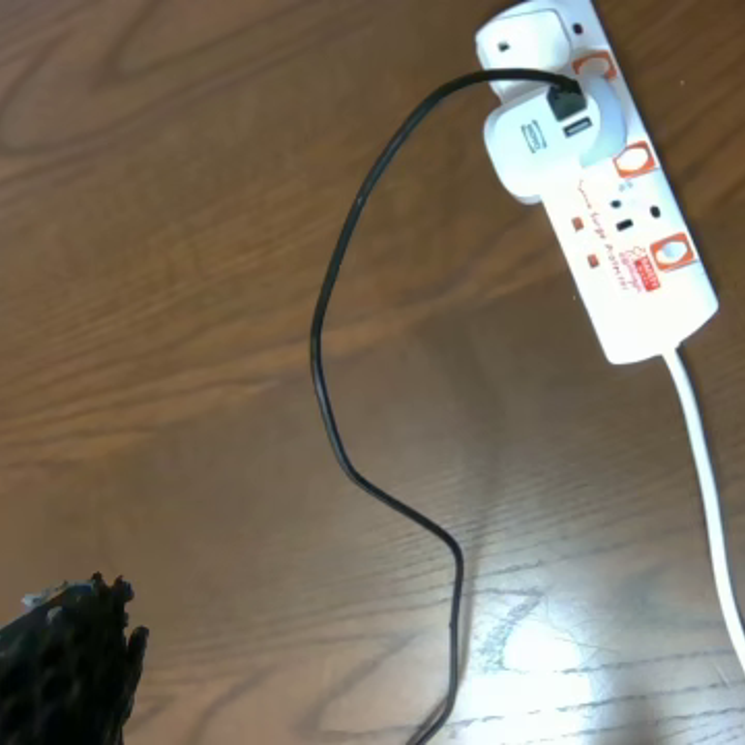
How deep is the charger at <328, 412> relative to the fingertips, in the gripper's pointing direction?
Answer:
Something like 30.2 centimetres.
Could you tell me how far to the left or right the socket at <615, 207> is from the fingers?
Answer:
My estimate is 9.7 centimetres right.
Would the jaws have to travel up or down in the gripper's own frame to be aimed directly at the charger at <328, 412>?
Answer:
Shift down.
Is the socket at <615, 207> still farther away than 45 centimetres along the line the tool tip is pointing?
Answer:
No
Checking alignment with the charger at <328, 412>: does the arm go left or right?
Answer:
Left, judging by the image.
